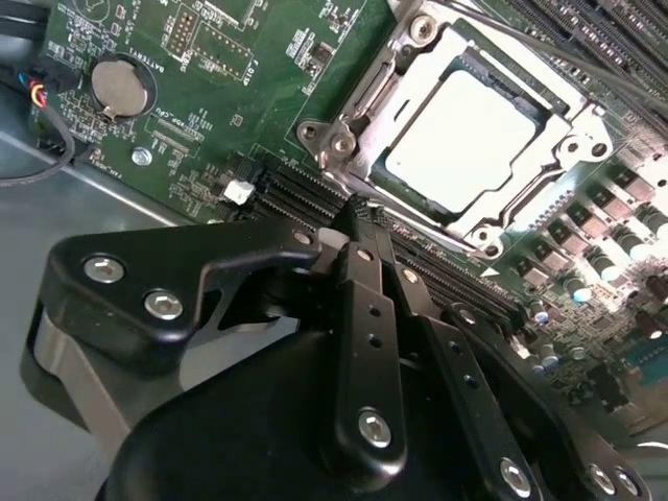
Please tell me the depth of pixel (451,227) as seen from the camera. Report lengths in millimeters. roughly 170 millimetres
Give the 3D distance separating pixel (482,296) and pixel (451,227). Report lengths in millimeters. roughly 46 millimetres
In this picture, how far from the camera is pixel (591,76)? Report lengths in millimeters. roughly 140 millimetres
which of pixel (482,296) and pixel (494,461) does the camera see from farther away pixel (482,296)
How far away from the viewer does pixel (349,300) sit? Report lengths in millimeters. roughly 92 millimetres
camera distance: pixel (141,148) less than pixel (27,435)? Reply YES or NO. YES
